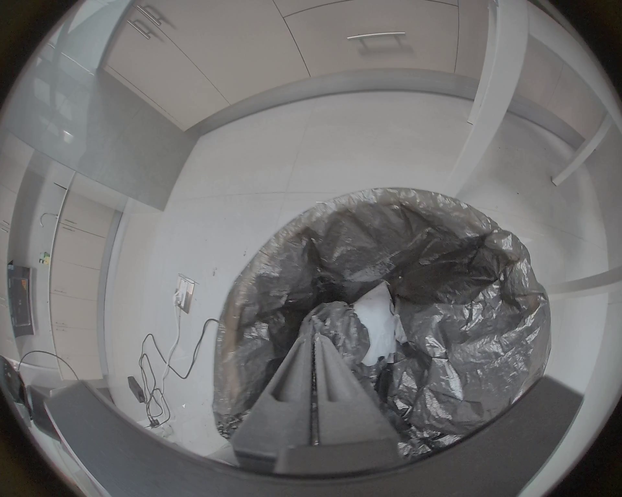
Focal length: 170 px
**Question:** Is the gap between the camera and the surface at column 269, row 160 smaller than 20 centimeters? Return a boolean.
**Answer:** False

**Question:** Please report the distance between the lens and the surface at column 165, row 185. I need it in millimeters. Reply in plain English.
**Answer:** Seen from the camera, the surface at column 165, row 185 lies at a depth of 692 millimeters.

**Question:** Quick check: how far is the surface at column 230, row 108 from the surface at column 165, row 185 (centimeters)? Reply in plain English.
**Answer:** In the real scene, the surface at column 230, row 108 and the surface at column 165, row 185 are separated by 52.3 centimeters, point to point.

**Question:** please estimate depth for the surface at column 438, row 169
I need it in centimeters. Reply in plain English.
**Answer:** The estimated depth of the surface at column 438, row 169 from the camera is 31.7 centimeters.

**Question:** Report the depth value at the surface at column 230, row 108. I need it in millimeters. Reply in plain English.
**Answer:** Measured from the camera, the surface at column 230, row 108 is 597 millimeters away.

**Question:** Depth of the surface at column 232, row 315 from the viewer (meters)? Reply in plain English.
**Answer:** The surface at column 232, row 315 lies at roughly 0.112 meters from the camera.

